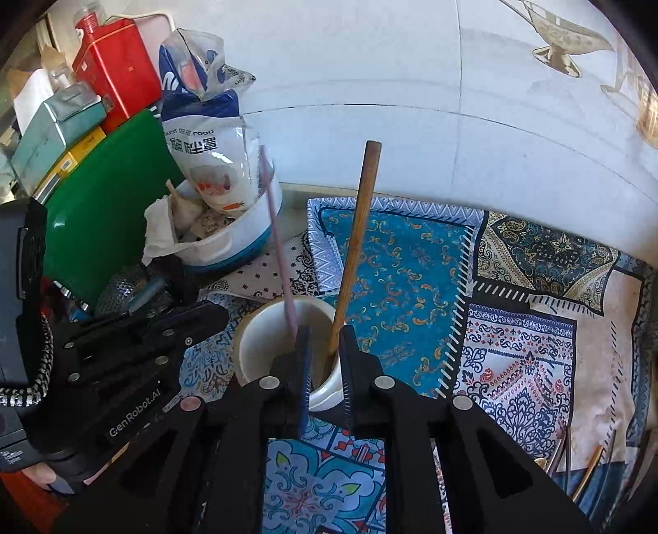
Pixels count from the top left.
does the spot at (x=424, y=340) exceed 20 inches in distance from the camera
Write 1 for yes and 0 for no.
0

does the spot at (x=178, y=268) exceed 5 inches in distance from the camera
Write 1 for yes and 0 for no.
1

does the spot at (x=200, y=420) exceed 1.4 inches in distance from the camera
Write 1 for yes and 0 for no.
1

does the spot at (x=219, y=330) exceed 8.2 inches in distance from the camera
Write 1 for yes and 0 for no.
0

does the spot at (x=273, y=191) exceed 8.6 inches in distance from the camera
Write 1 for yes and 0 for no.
1

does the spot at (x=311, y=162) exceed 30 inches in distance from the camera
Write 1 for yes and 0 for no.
0

